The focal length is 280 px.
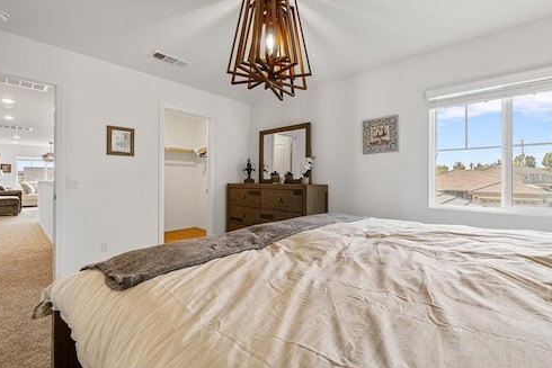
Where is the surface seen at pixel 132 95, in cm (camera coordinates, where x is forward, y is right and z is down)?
(333, -174, -108)

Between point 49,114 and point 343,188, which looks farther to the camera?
point 49,114

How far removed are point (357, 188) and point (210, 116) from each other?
2373 mm

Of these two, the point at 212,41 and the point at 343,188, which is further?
the point at 343,188

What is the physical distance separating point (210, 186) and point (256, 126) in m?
1.25

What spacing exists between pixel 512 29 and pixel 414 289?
2.75 meters

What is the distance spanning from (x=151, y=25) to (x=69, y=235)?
2224 millimetres

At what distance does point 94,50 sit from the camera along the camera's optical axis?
9.25 ft

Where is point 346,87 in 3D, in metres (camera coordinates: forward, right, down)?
(3.48, 0.88, -1.22)

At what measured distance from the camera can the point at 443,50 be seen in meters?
2.74

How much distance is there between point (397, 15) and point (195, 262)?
7.89ft

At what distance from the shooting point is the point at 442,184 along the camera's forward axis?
9.38ft

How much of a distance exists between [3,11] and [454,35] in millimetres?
3808

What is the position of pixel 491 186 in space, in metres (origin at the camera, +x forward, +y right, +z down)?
(2.61, 2.00, 0.02)

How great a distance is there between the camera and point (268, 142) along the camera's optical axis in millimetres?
4393

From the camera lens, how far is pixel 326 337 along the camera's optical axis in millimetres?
615

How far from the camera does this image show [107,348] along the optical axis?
0.73 metres

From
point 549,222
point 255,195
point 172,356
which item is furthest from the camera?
point 255,195

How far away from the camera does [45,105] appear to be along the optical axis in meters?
5.05

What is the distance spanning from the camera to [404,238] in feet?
5.05

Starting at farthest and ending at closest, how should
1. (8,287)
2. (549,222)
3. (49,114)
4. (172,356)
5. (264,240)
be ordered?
1. (49,114)
2. (8,287)
3. (549,222)
4. (264,240)
5. (172,356)

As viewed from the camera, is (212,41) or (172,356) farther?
(212,41)

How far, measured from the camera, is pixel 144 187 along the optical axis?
349 centimetres
